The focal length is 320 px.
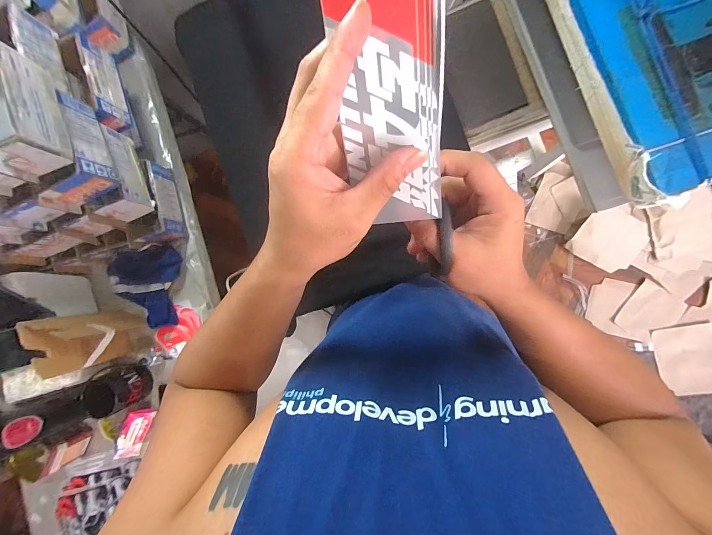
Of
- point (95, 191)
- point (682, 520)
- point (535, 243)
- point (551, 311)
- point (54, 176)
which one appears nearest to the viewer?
point (682, 520)

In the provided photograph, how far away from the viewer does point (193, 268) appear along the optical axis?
2.335 feet

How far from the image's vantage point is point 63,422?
2.154 ft

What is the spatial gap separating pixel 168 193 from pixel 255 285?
58.7 cm

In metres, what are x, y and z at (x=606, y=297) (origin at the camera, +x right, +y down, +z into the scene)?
(1.036, 0.124, 1.306)

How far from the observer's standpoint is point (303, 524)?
0.170 metres

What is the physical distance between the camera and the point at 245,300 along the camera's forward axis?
0.250 metres

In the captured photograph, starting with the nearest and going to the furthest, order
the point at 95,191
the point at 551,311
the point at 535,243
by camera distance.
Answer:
the point at 551,311, the point at 95,191, the point at 535,243

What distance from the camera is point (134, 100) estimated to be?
2.449ft

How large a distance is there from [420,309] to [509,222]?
213 mm

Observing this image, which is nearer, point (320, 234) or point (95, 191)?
point (320, 234)

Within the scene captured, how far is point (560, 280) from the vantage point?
1.328m

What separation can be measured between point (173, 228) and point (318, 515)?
65.6 centimetres

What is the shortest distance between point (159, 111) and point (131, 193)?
289mm

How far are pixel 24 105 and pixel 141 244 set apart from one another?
299 mm

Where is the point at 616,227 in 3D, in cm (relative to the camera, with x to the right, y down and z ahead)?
(104.4, -15.9, 126.5)

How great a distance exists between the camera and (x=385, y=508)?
172 millimetres

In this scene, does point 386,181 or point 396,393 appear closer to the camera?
point 386,181

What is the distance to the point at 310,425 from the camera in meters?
0.223

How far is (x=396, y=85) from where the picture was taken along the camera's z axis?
182 mm

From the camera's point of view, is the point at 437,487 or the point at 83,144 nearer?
the point at 437,487

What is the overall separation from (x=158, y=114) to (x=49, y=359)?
0.563 metres

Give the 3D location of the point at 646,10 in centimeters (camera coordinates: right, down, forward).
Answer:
(32.7, -28.8, 35.4)
